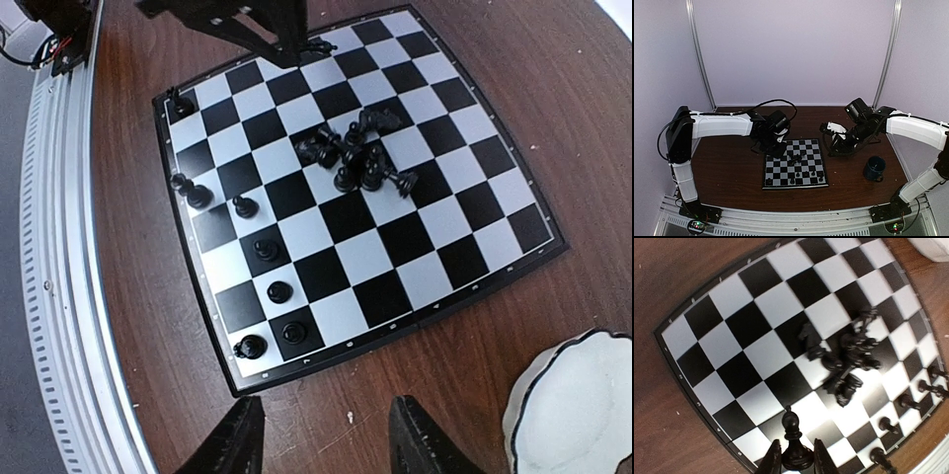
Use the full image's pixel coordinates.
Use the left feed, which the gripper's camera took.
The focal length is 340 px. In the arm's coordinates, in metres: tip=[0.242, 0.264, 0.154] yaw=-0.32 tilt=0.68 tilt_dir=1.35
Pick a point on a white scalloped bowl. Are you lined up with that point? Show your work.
White scalloped bowl: pixel (573, 395)
Going straight down, the gripper lands at: (341, 363)
Gap right in the picture ≈ 0.182 m
Gap up in the picture ≈ -0.046 m
Picture right, in the arm's axes = (cos(yaw), sin(yaw)) = (cos(-0.32), sin(-0.32)) = (0.949, -0.315)
Picture up, in the arm's axes = (-sin(yaw), cos(yaw)) = (0.315, 0.949)
Move = gap right × picture right + gap up × picture up = 0.182 × (0.949, -0.315) + (-0.046) × (0.315, 0.949) = (0.158, -0.101) m
New position = tip + move = (0.242, 0.264) + (0.158, -0.101) = (0.400, 0.163) m
Distance to move = √(0.158² + (-0.101)²) = 0.188 m
Lined up (within 0.02 m)? 0.188 ≥ 0.02, so no
